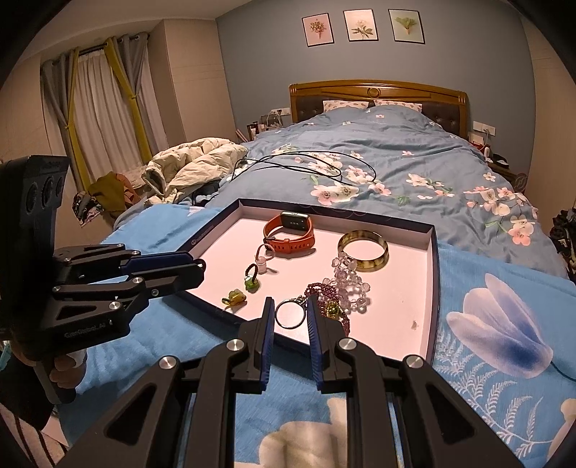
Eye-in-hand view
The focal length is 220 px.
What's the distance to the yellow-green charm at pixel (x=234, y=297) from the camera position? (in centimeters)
21.7 centimeters

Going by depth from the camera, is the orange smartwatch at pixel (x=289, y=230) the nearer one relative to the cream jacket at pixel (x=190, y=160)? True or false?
true

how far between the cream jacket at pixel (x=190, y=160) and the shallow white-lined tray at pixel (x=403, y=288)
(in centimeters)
94.5 centimeters

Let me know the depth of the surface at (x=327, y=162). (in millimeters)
729 millimeters

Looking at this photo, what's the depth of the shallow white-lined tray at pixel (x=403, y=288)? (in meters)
0.208 meters

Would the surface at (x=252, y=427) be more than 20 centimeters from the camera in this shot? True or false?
false

